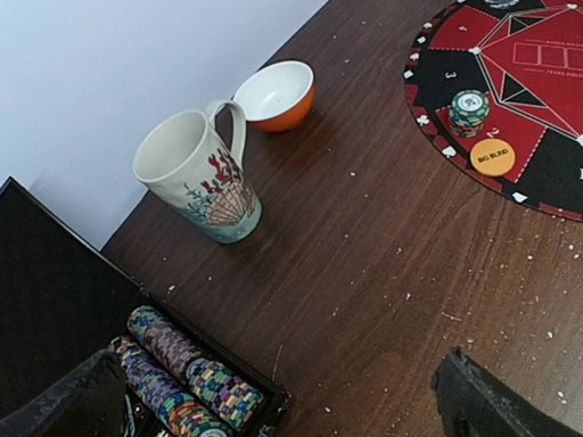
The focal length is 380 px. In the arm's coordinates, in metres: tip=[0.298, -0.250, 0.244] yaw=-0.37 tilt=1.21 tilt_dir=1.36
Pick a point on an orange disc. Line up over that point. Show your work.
Orange disc: at (491, 155)
Going straight down, the gripper lands at: (401, 429)
Gap right in the picture ≈ 0.142 m
Gap up in the picture ≈ 0.239 m
Picture right, in the arm's axes = (cos(yaw), sin(yaw)) = (cos(-0.37), sin(-0.37)) = (0.932, -0.362)
Picture up, in the arm's axes = (-sin(yaw), cos(yaw)) = (0.362, 0.932)
Move = gap right · picture right + gap up · picture up = 0.142 · (0.932, -0.362) + 0.239 · (0.362, 0.932) = (0.219, 0.171) m
Goal = tip + move = (0.298, -0.250) + (0.219, 0.171) = (0.517, -0.079) m
Distance to move = √(0.219² + 0.171²) = 0.278 m
Already lined up (within 0.02 m)? 0.278 ≥ 0.02, so no
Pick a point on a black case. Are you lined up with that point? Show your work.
Black case: at (26, 302)
Going straight down, the gripper lands at: (401, 429)
Gap right in the picture ≈ -0.358 m
Gap up in the picture ≈ 0.113 m
Picture right, in the arm's axes = (cos(yaw), sin(yaw)) = (cos(-0.37), sin(-0.37)) = (0.932, -0.362)
Picture up, in the arm's axes = (-sin(yaw), cos(yaw)) = (0.362, 0.932)
Move = gap right · picture right + gap up · picture up = -0.358 · (0.932, -0.362) + 0.113 · (0.362, 0.932) = (-0.293, 0.235) m
Goal = tip + move = (0.298, -0.250) + (-0.293, 0.235) = (0.005, -0.015) m
Distance to move = √((-0.293)² + 0.235²) = 0.376 m
Lined up (within 0.02 m)? 0.376 ≥ 0.02, so no
